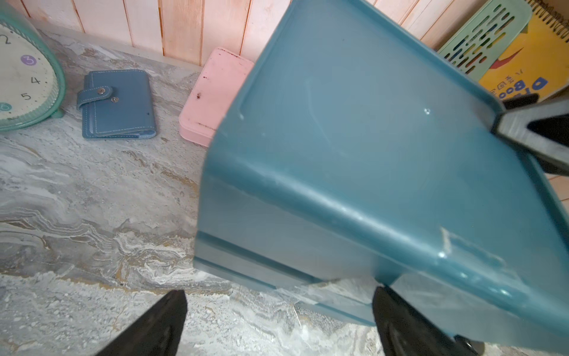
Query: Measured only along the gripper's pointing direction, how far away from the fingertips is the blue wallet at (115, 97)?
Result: 22.7 cm.
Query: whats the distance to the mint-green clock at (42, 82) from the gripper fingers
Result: 32.1 cm.
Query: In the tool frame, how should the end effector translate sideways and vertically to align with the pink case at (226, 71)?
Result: 9.4 cm left and 9.2 cm up.
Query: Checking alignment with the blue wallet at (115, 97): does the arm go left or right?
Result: Left.
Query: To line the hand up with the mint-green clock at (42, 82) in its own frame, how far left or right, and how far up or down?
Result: 25.6 cm left and 8.1 cm up.
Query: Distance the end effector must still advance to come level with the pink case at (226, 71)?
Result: 33.4 cm.
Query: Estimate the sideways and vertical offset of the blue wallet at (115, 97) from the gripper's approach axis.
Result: 22.1 cm left and 6.2 cm up.
